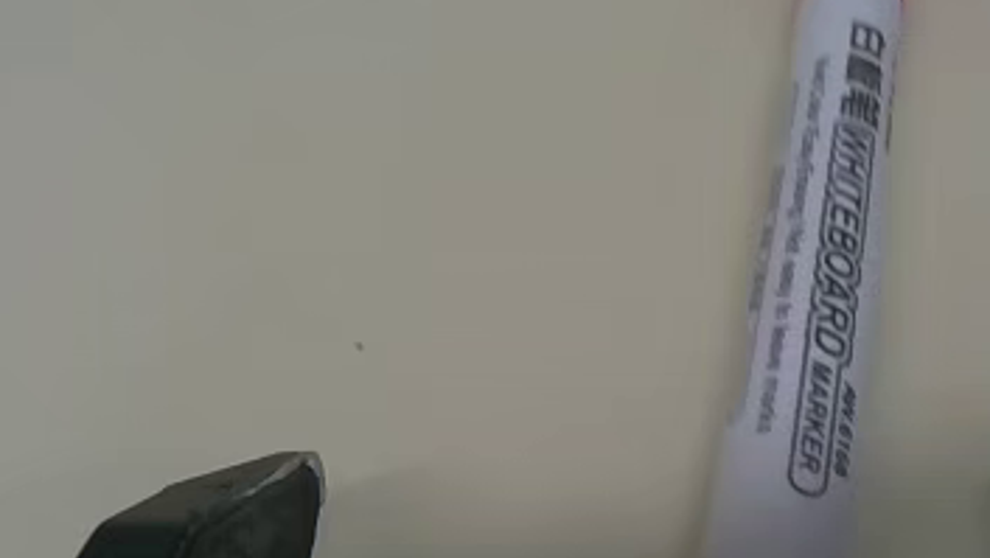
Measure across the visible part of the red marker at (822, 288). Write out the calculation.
Actual size ≈ 1.4 cm
Opposite edges: (751, 281), (877, 295)
Apparent size = √((877 - 751)² + (295 - 281)²) = 127 px
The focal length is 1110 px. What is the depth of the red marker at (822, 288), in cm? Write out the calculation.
Depth = focal length × actual size / apparent size = 1110 × 1.4 / 127 = 12.2 cm
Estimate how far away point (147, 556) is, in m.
0.071
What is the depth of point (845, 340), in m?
0.117
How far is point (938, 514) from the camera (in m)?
0.117
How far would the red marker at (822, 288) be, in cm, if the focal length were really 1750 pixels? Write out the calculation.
Depth = focal length × actual size / apparent size = 1750 × 1.4 / 127 = 19.3 cm
